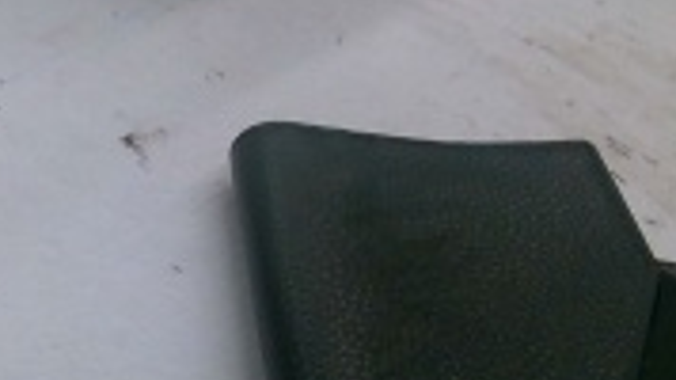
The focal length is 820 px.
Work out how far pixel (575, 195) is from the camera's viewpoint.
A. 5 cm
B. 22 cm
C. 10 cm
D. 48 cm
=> B
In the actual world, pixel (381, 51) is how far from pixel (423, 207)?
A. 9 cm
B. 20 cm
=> A
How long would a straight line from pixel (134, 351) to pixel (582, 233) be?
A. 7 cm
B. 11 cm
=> B
